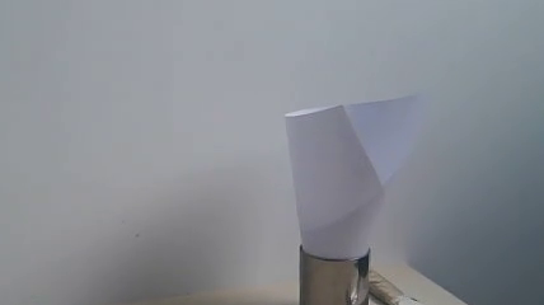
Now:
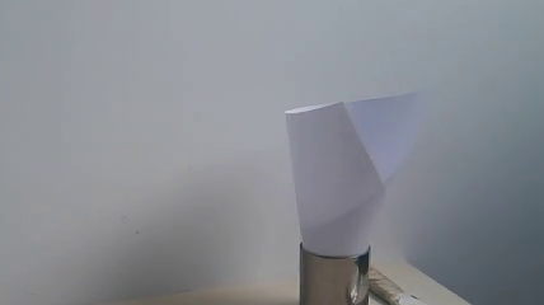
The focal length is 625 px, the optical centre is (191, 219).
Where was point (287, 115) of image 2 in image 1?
[287, 117]
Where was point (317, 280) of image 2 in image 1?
[316, 282]
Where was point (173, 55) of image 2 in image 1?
[173, 58]
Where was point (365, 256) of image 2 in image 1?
[365, 258]
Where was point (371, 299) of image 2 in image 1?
[371, 301]
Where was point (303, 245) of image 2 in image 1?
[303, 248]
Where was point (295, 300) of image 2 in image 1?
[295, 303]
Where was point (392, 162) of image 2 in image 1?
[391, 164]
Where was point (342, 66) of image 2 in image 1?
[342, 69]
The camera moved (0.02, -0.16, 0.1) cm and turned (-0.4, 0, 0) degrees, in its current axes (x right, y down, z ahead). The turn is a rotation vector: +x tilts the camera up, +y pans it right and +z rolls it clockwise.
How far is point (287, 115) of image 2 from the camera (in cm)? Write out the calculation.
In image 1: (287, 117)
Lens distortion: small
Without the rotation = (287, 117) rotated by (0.4, 0, 0) degrees = (287, 113)
Shift in y = 113 − 115 = -2 px, too small to triangulate
Depth by eye ≈ 54.6 cm
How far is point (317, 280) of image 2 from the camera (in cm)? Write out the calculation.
In image 1: (316, 282)
Lens distortion: small
Without the rotation = (316, 282) rotated by (0.4, 0, 0) degrees = (316, 278)
Shift in y = 278 − 280 = -2 px, too small to triangulate
Depth by eye ≈ 61.1 cm
